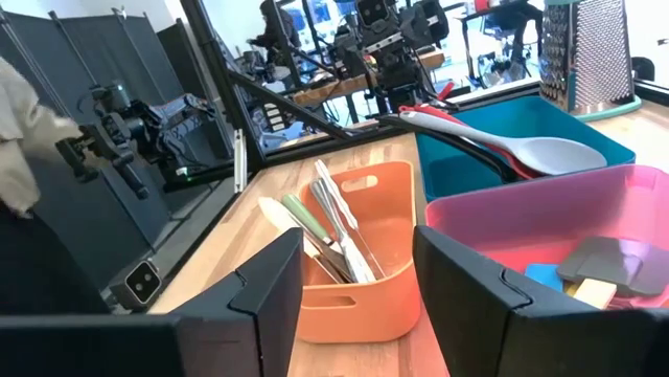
The gap from the gripper tips to the pink tray located at (524, 221) is around 274 millimetres.
